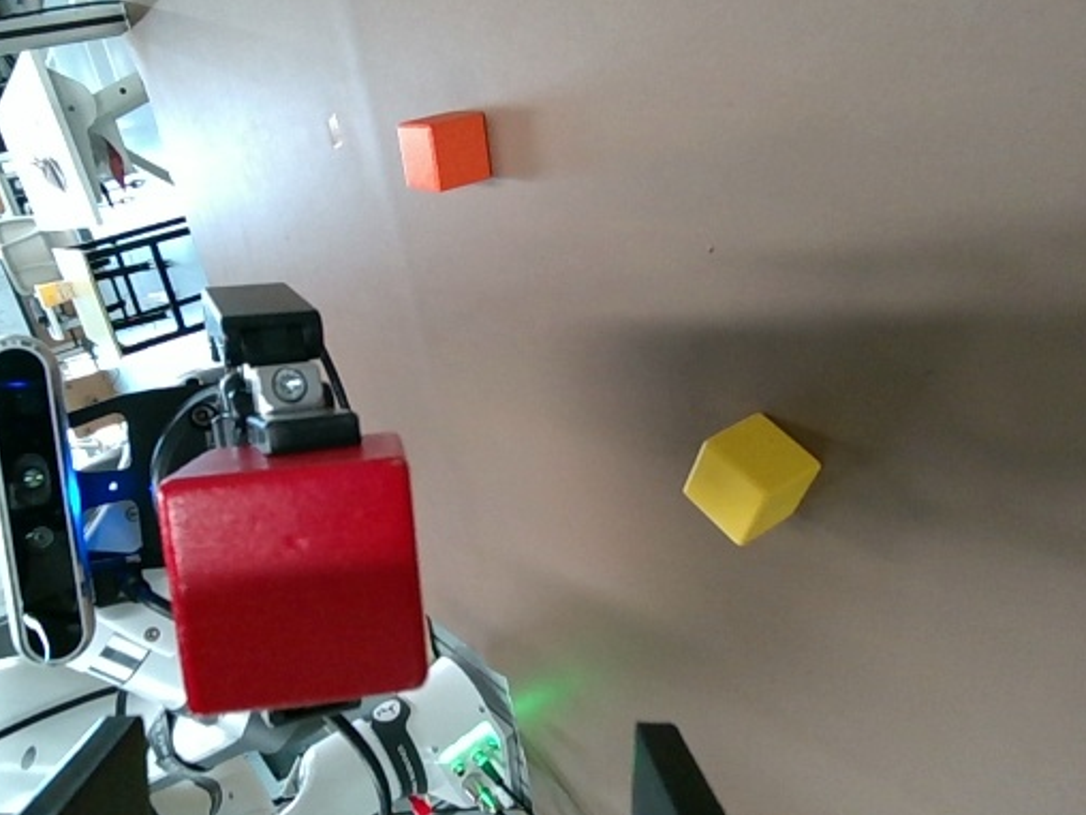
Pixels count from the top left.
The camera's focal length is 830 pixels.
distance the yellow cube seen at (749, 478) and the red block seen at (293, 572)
Approx. 0.343 m
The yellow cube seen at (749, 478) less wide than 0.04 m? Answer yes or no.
No
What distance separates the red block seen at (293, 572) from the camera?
Approx. 0.163 m
